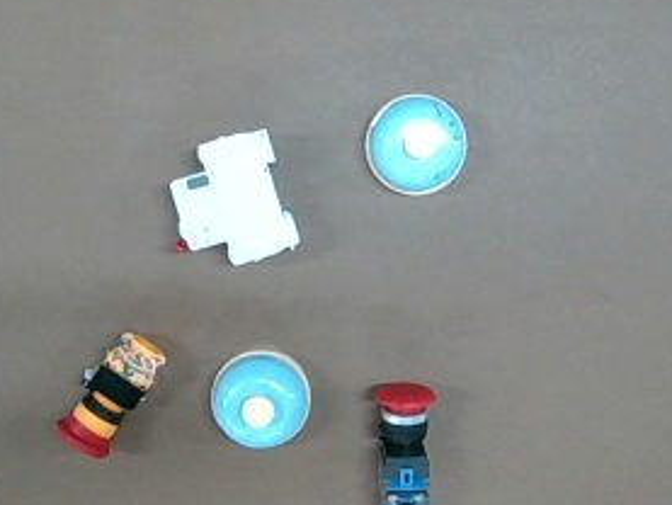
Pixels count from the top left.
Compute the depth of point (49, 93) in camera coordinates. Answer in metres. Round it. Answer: around 0.60 metres
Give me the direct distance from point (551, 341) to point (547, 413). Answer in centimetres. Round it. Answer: around 5 centimetres
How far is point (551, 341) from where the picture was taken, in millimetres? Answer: around 619 millimetres
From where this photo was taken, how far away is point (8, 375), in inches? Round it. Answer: around 24 inches
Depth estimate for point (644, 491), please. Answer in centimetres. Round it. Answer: around 63 centimetres
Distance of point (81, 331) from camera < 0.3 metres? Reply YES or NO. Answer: NO
